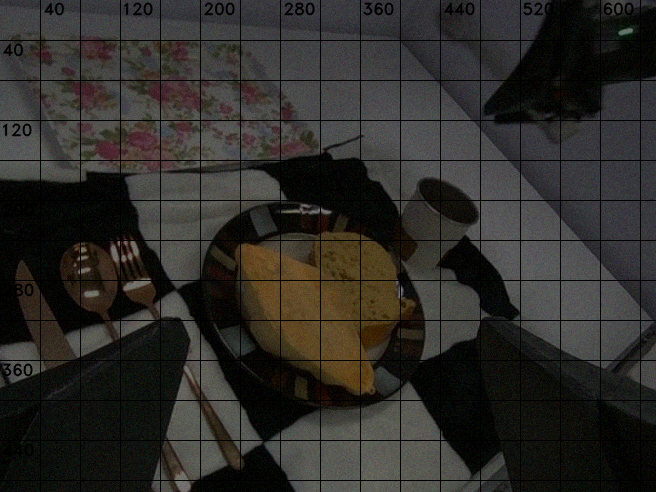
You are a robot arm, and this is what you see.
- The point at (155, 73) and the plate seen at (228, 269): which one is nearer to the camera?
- Checking the point at (155, 73) against the plate seen at (228, 269), the one with less depth is the plate seen at (228, 269).
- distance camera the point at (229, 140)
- In camera coordinates, the point at (229, 140) has a depth of 23.3 inches.
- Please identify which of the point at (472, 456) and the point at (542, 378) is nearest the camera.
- Of the point at (472, 456) and the point at (542, 378), nearest the camera position is the point at (542, 378).
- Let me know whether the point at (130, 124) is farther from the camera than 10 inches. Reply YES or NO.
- YES
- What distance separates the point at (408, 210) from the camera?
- The camera sees the point at (408, 210) at a depth of 21.5 inches.
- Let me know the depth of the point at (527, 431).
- The photo places the point at (527, 431) at a depth of 4.1 inches.
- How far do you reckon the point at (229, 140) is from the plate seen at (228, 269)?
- A string stretched from the point at (229, 140) to the plate seen at (228, 269) would measure 8.1 inches.
